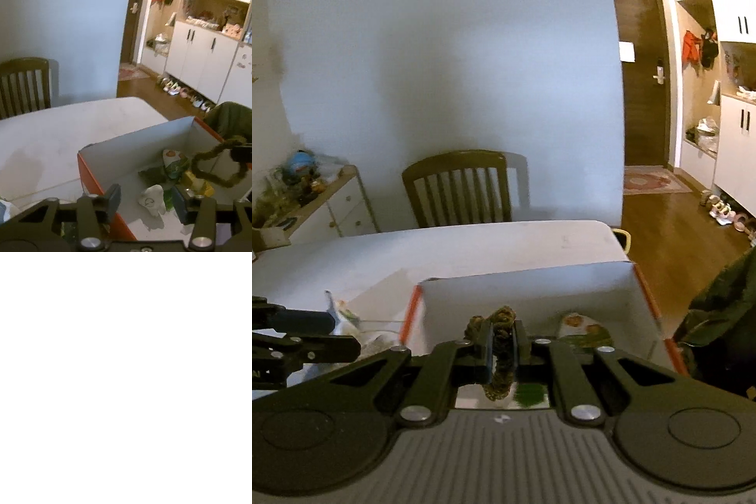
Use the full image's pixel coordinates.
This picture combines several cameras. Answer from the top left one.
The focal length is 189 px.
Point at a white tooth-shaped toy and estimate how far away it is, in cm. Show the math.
Location: (153, 199)
Edge pixels: (144, 190), (166, 209)
Size in pixels = √((166 − 144)² + (209 − 190)²) = 29 px
Physical size ≈ 5.5 cm
Depth = focal length × physical size ÷ size in pixels = 189 × 5.5 ÷ 29 = 35.8 cm
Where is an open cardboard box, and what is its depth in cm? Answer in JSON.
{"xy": [106, 149], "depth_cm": 32.3}
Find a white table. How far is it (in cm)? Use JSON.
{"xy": [50, 128], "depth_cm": 47.0}
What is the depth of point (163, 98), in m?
2.375
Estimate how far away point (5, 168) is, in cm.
34.3
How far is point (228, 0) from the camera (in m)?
1.566
